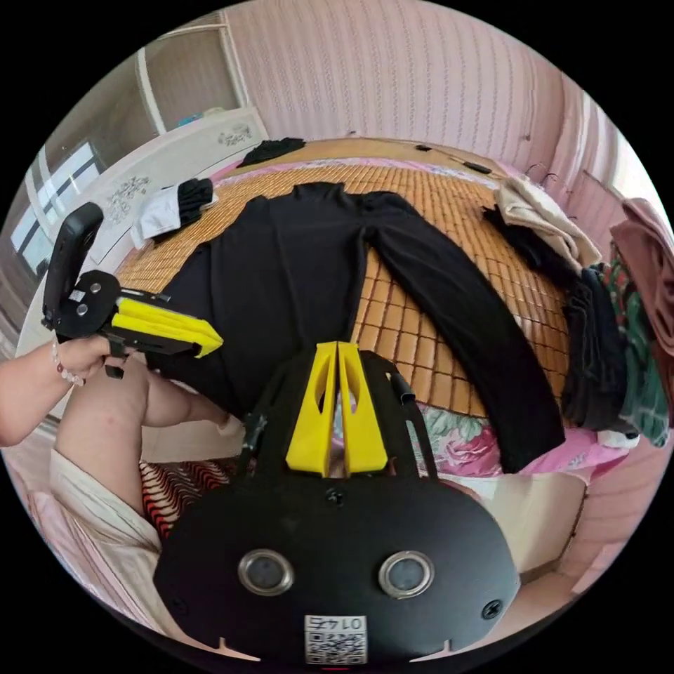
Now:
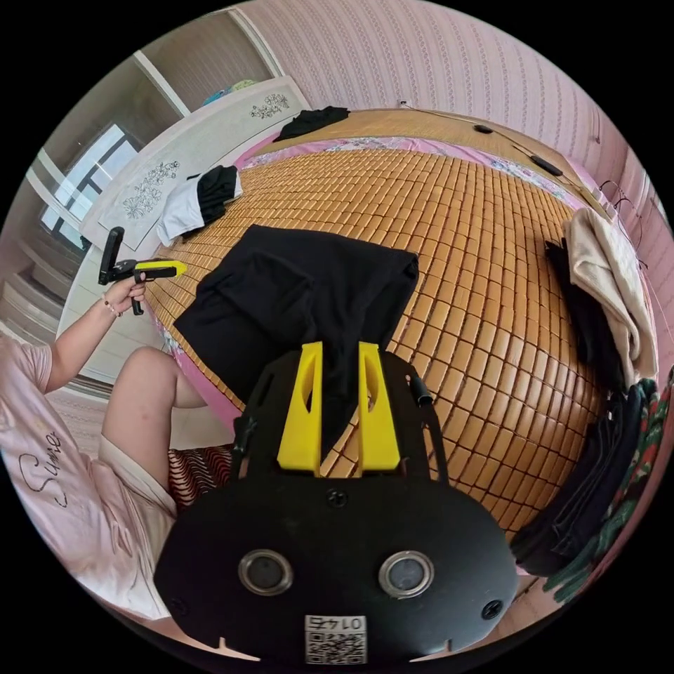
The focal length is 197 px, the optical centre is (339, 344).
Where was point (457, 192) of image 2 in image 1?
[409, 187]
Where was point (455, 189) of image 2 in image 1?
[407, 185]
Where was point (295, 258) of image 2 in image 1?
[291, 225]
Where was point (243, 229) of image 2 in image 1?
[224, 224]
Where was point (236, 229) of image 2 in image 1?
[216, 226]
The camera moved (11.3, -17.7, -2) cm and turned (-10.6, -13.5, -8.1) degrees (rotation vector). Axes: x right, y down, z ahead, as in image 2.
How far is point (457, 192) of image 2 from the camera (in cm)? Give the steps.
Same point in image 1: (409, 187)
Lens distortion: too large to triangulate
Depth ≈ 36.4 cm
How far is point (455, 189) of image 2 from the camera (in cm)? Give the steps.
Same point in image 1: (407, 185)
Lens distortion: too large to triangulate
Depth ≈ 36.8 cm
